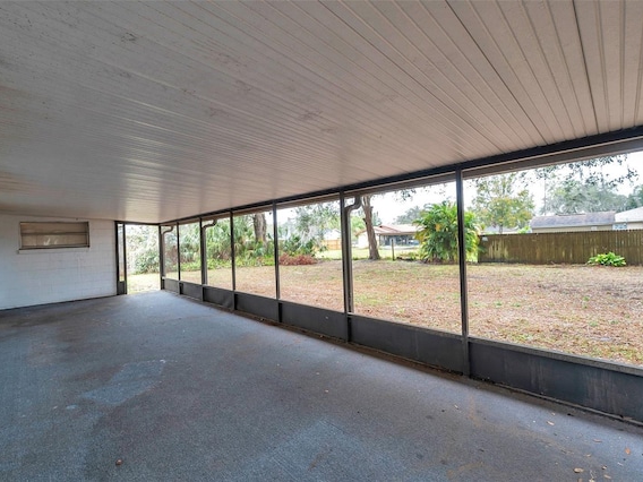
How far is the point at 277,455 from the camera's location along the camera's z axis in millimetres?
2120

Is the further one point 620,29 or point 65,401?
point 65,401

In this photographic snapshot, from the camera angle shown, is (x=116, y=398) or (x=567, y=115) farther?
(x=116, y=398)

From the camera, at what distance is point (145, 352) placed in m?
4.24

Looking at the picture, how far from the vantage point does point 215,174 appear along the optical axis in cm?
371

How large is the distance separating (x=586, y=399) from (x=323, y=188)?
378 centimetres

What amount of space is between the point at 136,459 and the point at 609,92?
3.83 metres

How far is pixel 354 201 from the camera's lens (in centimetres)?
454

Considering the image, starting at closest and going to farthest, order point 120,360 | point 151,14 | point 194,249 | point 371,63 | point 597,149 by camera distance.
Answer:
point 151,14
point 371,63
point 597,149
point 120,360
point 194,249

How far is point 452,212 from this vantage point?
20.8 feet

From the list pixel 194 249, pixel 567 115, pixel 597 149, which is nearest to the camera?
pixel 567 115

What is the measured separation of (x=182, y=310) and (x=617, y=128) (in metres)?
7.57

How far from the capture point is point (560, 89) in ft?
5.81

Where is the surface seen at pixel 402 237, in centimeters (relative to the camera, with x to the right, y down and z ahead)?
(256, -13, 969)

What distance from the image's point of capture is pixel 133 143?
2518 mm

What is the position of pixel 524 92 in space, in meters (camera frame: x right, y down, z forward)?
(1.19, -0.87, 1.80)

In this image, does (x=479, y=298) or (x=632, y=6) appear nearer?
(x=632, y=6)

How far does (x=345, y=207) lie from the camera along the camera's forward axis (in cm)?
461

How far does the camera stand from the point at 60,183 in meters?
4.01

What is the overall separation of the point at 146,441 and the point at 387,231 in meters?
9.45

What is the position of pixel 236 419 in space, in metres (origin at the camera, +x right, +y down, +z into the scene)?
(-0.73, 1.51, 2.57)

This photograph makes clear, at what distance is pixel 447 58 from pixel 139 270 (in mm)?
15106

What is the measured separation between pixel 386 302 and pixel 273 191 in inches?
121
